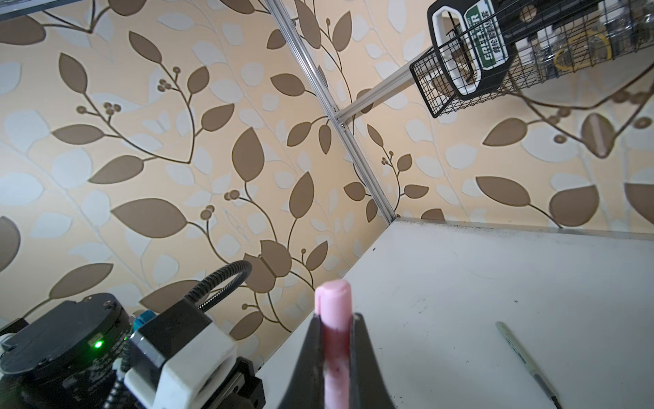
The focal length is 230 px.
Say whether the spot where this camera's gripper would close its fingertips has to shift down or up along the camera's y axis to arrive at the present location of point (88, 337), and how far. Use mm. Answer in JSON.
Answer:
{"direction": "down", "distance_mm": 42}

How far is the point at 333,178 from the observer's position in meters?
0.845

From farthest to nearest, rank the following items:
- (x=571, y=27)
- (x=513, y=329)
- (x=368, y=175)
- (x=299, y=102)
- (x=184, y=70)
1. (x=368, y=175)
2. (x=299, y=102)
3. (x=184, y=70)
4. (x=513, y=329)
5. (x=571, y=27)

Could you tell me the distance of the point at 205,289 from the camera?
16.9cm

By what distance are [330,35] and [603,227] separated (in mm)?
755

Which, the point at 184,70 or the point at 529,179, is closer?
the point at 529,179

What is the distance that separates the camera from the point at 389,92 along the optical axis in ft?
2.029

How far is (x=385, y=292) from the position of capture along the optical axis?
0.607 m

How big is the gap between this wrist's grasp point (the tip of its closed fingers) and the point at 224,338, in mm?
78

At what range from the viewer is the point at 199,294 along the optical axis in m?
0.164

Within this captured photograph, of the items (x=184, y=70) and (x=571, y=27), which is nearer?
(x=571, y=27)

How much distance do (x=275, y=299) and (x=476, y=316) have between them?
0.565 metres

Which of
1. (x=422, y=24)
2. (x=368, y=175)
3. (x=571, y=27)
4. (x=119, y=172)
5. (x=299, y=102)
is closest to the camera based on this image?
(x=571, y=27)

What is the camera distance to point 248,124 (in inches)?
27.90

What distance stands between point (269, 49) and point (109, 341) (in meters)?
0.793

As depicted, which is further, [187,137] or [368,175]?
[368,175]

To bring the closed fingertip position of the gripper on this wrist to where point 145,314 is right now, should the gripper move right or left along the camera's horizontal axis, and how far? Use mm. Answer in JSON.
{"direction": "left", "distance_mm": 124}

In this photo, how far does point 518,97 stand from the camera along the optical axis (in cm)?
41.6

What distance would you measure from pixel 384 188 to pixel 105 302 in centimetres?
79.7

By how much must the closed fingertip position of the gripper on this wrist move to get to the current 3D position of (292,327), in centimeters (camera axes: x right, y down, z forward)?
(-13.7, 34.9, 67.8)

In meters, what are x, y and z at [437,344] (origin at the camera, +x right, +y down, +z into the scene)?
(0.194, 0.247, 0.420)

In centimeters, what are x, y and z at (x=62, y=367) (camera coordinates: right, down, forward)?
(-19.1, 11.0, 16.2)

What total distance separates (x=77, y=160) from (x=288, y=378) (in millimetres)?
694

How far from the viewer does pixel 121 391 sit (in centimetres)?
15.2

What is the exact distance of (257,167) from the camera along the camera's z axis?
71.9 cm

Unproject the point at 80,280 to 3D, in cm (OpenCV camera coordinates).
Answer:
(-59.2, 17.6, 53.7)

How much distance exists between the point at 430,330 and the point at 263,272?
49.7cm
